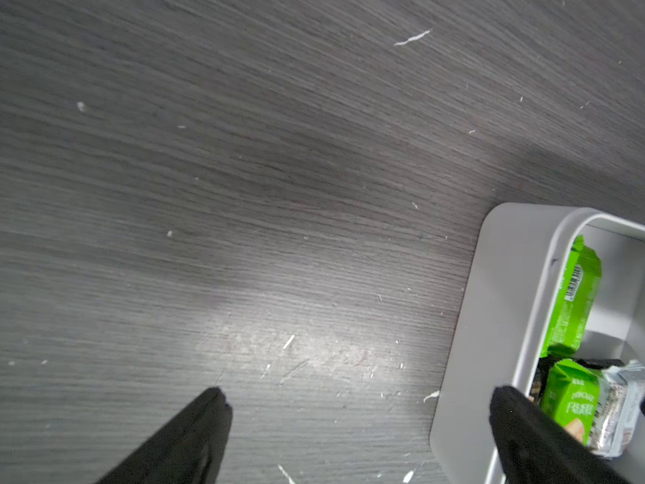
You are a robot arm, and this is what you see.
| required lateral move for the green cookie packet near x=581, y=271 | right |
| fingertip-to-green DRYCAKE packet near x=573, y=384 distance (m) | 0.186 |
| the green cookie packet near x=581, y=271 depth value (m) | 0.196 |
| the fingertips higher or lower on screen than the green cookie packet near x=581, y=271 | lower |
